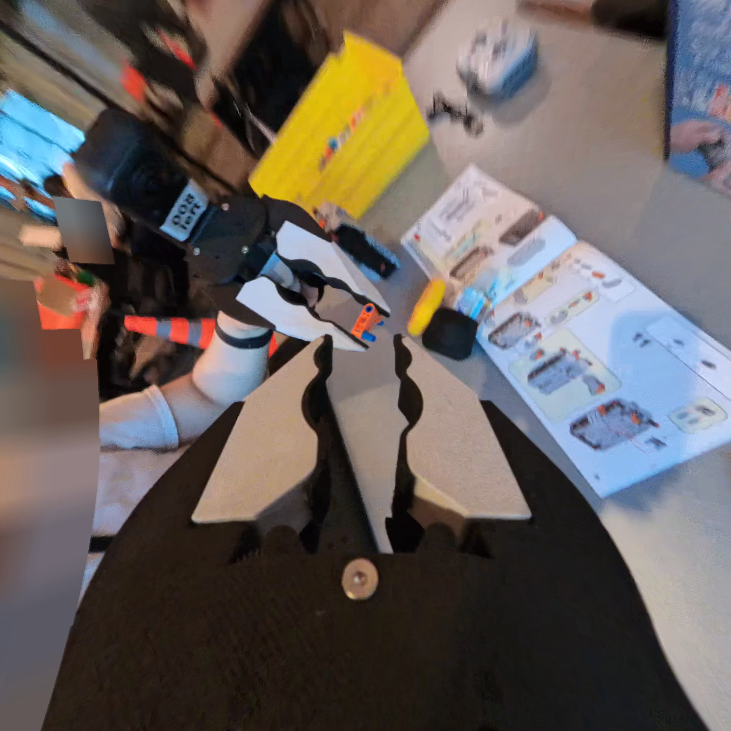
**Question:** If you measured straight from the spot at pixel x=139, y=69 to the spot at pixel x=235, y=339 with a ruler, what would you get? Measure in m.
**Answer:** Approximately 2.013 m.

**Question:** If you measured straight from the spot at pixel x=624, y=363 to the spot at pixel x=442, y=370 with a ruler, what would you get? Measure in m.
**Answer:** Approximately 0.220 m.

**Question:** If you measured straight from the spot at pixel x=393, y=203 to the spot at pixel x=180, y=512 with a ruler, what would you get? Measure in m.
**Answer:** Approximately 0.492 m.

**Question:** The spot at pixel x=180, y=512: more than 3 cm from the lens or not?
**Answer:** yes

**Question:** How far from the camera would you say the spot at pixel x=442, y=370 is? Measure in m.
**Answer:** About 0.109 m.

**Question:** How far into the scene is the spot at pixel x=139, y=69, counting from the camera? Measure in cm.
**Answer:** Looks like 147.4 cm.

